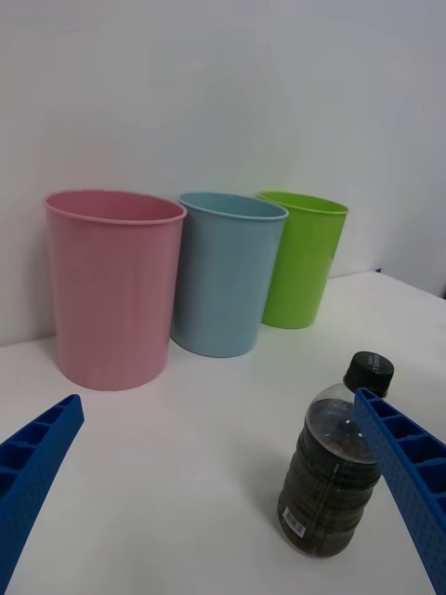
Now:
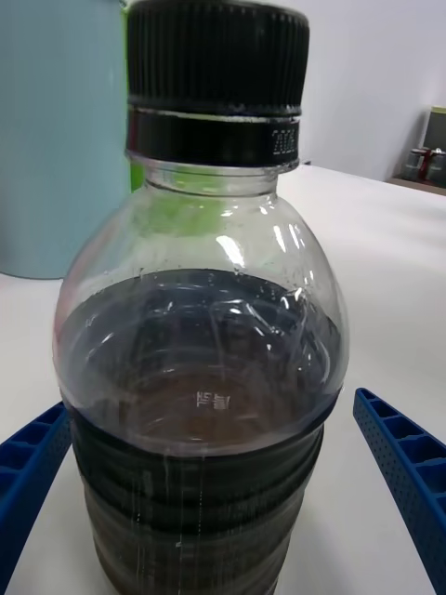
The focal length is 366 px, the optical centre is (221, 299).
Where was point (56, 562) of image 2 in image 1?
[254, 509]
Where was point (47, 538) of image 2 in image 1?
[248, 499]
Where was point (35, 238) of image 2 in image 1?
[211, 334]
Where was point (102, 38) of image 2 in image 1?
[274, 237]
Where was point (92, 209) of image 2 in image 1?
[245, 321]
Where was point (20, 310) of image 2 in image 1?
[200, 376]
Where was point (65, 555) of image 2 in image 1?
[257, 507]
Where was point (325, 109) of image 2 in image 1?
[398, 231]
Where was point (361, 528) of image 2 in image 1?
[393, 530]
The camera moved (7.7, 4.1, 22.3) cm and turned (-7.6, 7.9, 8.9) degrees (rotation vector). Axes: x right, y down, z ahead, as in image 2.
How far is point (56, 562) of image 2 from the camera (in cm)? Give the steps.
Match in image 1: (254, 509)
Lens distortion: small
With the camera's turn undone = (254, 509) rotated by (7.6, -7.9, -8.9) degrees = (229, 444)
Shift in x = 229 - 56 = 173 px
Pixels from centre = 229 - 221 = 8 px
Depth = (focal length × move right - pixels from centre × move ahead) / shift = (366 × 7.7 - 8 × 22.3) / 173 = (2818.2 - 178.4) / 173 = 2639.8 / 173 = 15.3 cm
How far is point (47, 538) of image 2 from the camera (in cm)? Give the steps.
Match in image 1: (248, 499)
Lens distortion: small
With the camera's turn undone = (248, 499) rotated by (7.6, -7.9, -8.9) degrees = (223, 437)
Shift in x = 223 - 47 = 176 px
Pixels from centre = 223 - 221 = 2 px
Depth = (focal length × move right - pixels from centre × move ahead) / shift = (366 × 7.7 - 2 × 22.3) / 176 = (2818.2 - 44.6) / 176 = 2773.6 / 176 = 15.8 cm
